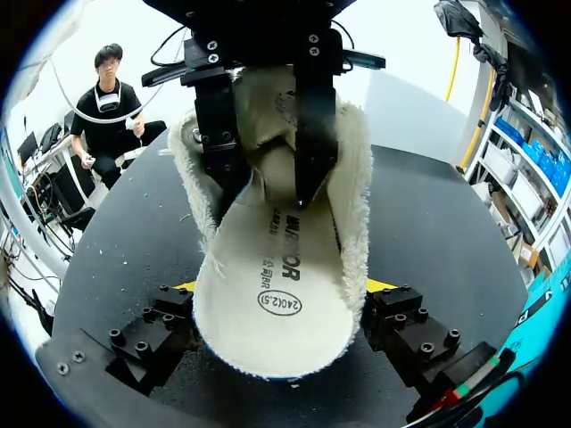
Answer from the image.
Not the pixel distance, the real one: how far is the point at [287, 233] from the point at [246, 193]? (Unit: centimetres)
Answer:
My estimate is 3.6 centimetres.
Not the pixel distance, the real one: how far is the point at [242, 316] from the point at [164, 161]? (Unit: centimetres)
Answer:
My estimate is 25.2 centimetres.
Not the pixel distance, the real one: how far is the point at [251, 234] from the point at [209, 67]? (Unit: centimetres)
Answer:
My estimate is 9.1 centimetres.
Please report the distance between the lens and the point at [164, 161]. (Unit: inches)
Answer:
I'd estimate 8.9 inches.
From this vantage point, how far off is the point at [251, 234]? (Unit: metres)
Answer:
Depth: 0.100 metres.
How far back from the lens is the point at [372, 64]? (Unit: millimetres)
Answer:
Estimated at 72 millimetres.
